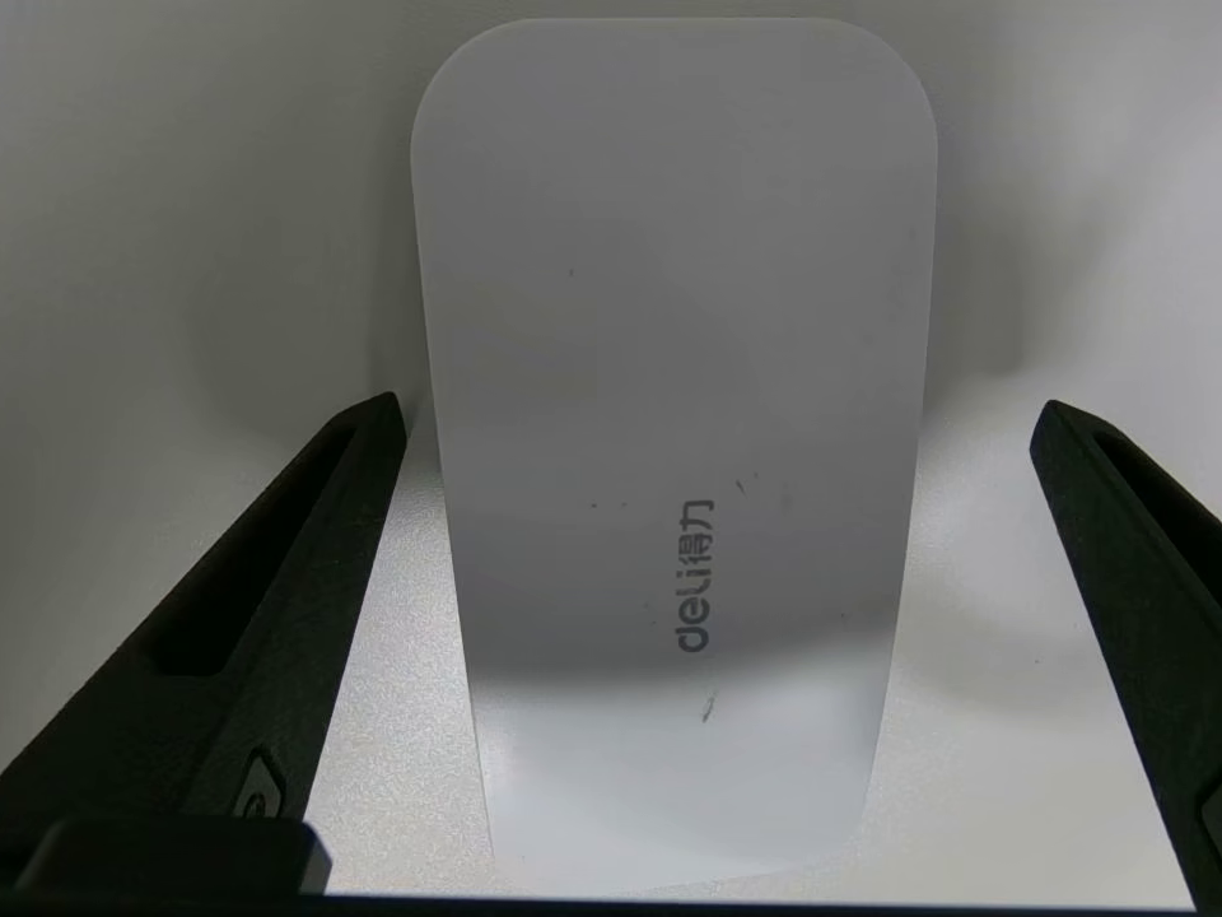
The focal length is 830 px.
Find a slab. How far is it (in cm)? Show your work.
Position in the image: (670, 383)
Endpoints: (439, 456), (916, 450)
Size in the image = √((916 − 439)² + (456 − 450)²) = 477 px
True size ≈ 5.8 cm
Depth = focal length × true size ÷ size in the image = 830 × 5.8 ÷ 477 = 10.1 cm
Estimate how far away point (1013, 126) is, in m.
0.121
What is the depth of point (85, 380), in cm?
11.3
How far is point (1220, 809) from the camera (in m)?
0.078
